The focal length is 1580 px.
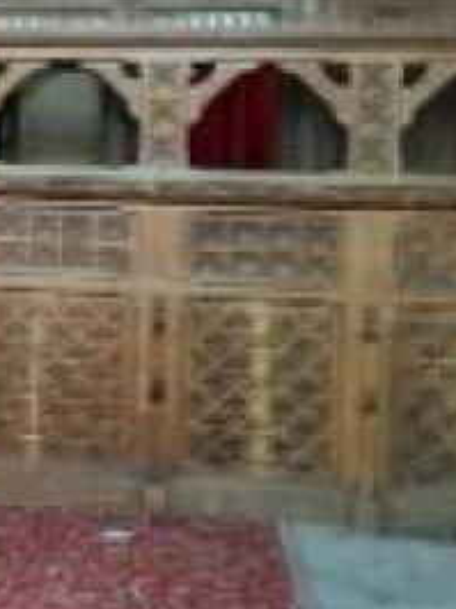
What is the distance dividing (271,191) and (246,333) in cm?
44

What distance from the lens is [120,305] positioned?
4857 mm

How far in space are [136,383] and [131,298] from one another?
26 cm

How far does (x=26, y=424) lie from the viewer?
4947mm

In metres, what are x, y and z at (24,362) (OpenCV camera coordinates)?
(-0.63, 0.18, 4.93)

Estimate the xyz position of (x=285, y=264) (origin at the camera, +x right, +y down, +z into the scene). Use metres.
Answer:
(0.17, -0.12, 4.78)

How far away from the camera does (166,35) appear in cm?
470

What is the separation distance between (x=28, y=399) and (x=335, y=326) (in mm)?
983

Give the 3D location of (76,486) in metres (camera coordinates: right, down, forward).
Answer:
(-0.47, 0.56, 4.92)

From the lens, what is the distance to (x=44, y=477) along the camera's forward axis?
4.94 metres

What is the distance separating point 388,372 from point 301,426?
31 cm

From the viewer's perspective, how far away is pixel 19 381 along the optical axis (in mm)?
4935

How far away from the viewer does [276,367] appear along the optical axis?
4816 millimetres

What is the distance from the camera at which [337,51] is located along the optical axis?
4.65 m

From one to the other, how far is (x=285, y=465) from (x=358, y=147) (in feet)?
3.23

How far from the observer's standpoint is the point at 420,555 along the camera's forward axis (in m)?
4.60

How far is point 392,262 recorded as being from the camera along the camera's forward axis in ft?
15.5

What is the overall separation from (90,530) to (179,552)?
1.13 ft
